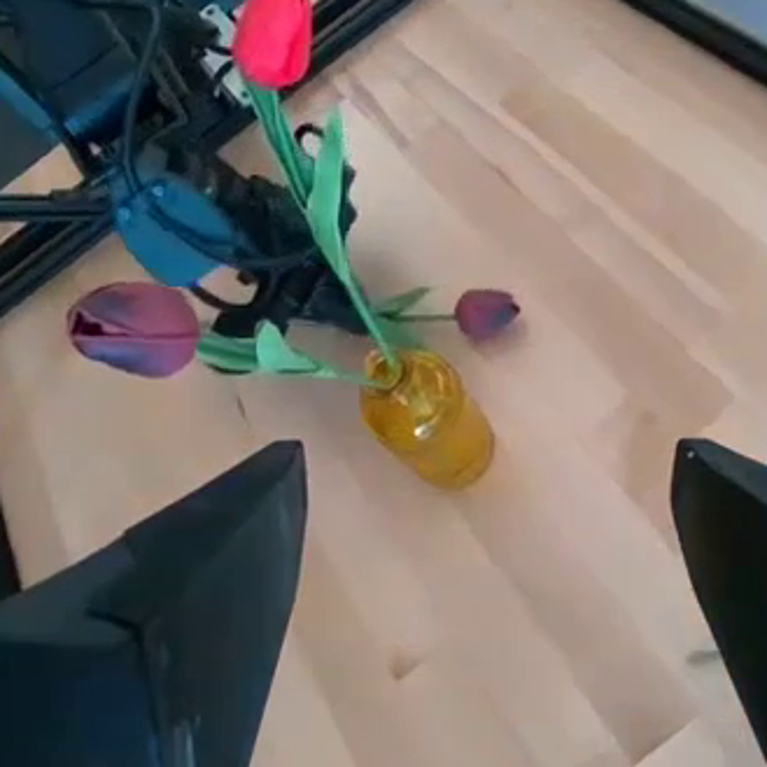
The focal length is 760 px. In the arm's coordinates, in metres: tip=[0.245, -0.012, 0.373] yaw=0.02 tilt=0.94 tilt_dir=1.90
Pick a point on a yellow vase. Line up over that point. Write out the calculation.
Yellow vase: pixel (425, 427)
Going straight down, the gripper lands at: (710, 699)
Gap right in the image: about -0.132 m
Gap up in the image: about 0.148 m
Image right, in the arm's axes = (cos(yaw), sin(yaw)) = (cos(0.02), sin(0.02)) = (1.000, 0.020)
Image up, in the arm's axes = (-sin(yaw), cos(yaw)) = (-0.020, 1.000)
Move = gap right * image right + gap up * image up = -0.132 * (1.000, 0.020) + 0.148 * (-0.020, 1.000) = (-0.135, 0.145) m
New position = tip + move = (0.245, -0.012) + (-0.135, 0.145) = (0.110, 0.133) m
Distance to move = sqrt((-0.135)^2 + 0.145^2) = 0.198 m
Lined up to begin with (within 0.02 m)? 0.198 >= 0.02, so no
